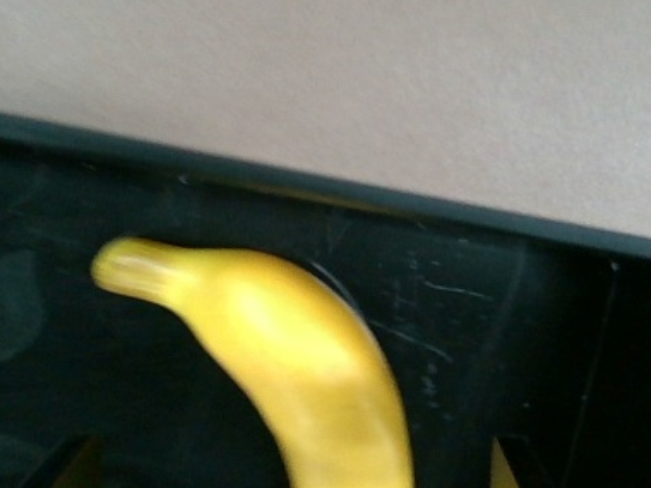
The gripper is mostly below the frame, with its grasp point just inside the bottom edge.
pre-approach fingertip alignment for the banana at (333, 439):
Right by 1 cm, then up by 0 cm
